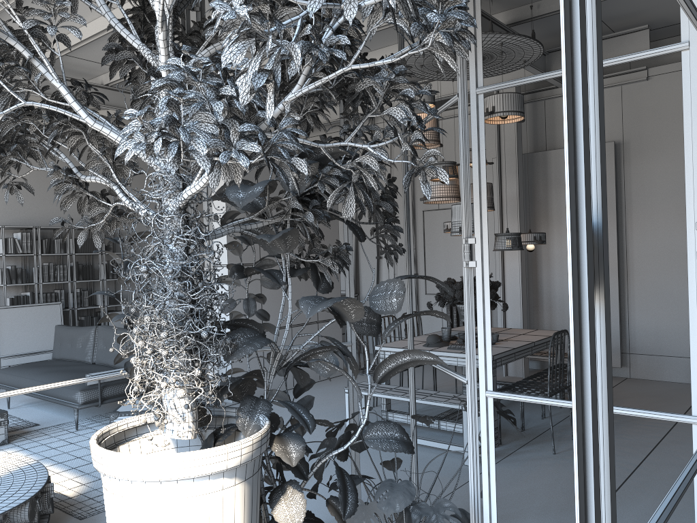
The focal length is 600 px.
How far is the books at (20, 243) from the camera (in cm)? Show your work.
Edges: (19, 232), (25, 253)
Actual size ≈ 32.5 cm
Size in pixels = √((25 - 19)² + (253 - 232)²) = 22 px
Distance = focal length · actual size / size in pixels = 600 · 32.5 / 22 = 886.4 cm
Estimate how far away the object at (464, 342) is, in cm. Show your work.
Edges: (454, 341), (477, 344)
Actual size ≈ 22.3 cm
Size in pixels = √((477 - 454)² + (344 - 341)²) = 23 px
Distance = focal length · actual size / size in pixels = 600 · 22.3 / 23 = 581.7 cm
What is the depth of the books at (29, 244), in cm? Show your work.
Edges: (28, 231), (29, 253)
Actual size ≈ 32.8 cm
Size in pixels = √((29 - 28)² + (253 - 231)²) = 22 px
Distance = focal length · actual size / size in pixels = 600 · 32.8 / 22 = 894.5 cm
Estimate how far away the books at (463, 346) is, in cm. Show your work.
Edges: (448, 345), (477, 347)
Actual size ≈ 26.6 cm
Size in pixels = √((477 - 448)² + (347 - 345)²) = 29 px
Distance = focal length · actual size / size in pixels = 600 · 26.6 / 29 = 550.3 cm
